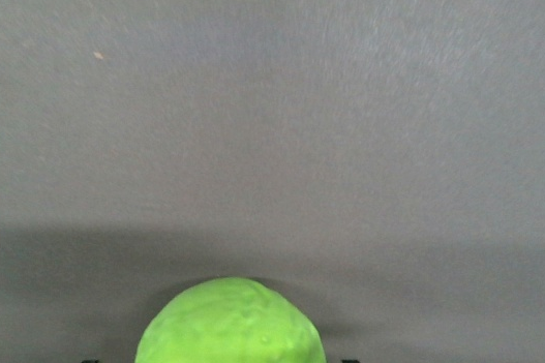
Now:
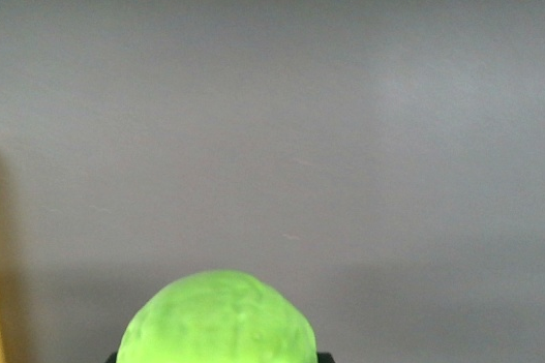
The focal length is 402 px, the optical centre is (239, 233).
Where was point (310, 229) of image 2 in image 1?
[144, 20]
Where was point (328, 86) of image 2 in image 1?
out of view
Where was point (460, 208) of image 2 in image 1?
[485, 9]
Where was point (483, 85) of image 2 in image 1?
out of view
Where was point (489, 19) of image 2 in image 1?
out of view
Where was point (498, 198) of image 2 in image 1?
out of view
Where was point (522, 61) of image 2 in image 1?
out of view
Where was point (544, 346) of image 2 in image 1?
out of view
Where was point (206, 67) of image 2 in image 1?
out of view
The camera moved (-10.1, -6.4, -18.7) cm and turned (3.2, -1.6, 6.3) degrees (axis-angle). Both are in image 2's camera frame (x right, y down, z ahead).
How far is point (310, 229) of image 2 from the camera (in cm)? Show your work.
Same point in image 1: (144, 20)
Lens distortion: small
With the camera's turn undone = (144, 20) rotated by (-3.2, 1.6, -6.3) degrees = (137, 60)
Shift in x = 137 − 310 = -173 px
Pixels from centre = 137 − 239 = -102 px
Depth = (focal length × move right − pixels from centre × move ahead) ÷ shift = (402 × (-10.1) − (-102) × (-18.7)) ÷ (-173) = (-4060.2 − 1907.4) ÷ (-173) = -5967.6 ÷ (-173) = 34.5 cm
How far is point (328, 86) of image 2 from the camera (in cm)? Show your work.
Same point in image 1: out of view, so can't triangulate
Depth ≈ 32.4 cm
